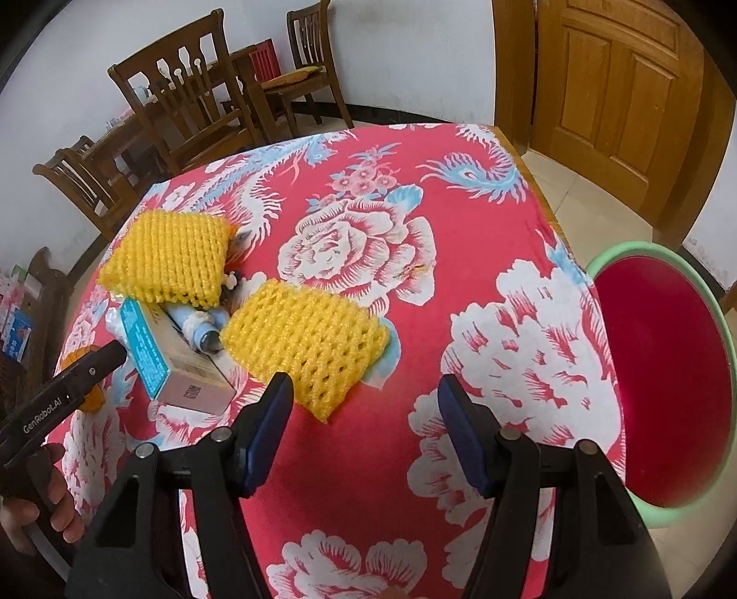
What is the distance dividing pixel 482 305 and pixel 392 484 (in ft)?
0.342

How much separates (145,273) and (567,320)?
0.817ft

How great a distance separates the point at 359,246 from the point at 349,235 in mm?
14

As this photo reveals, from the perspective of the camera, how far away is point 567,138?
3.032 feet

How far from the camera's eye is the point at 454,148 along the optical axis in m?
0.246

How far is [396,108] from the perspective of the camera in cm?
132.4

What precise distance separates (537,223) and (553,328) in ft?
0.280

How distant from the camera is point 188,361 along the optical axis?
0.125 meters

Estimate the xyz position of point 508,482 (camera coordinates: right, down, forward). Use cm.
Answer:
(3.5, 4.4, 5.4)

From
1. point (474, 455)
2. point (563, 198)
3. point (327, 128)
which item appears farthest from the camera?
point (327, 128)

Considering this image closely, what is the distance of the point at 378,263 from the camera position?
0.178 meters

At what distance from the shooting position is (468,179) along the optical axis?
0.213m

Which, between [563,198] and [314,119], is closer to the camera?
[563,198]

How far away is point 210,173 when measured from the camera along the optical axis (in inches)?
12.89

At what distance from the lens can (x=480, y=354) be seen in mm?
135

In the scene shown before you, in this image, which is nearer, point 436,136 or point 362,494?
point 362,494

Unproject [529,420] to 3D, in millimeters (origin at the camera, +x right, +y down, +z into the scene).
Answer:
(78, 55, 111)
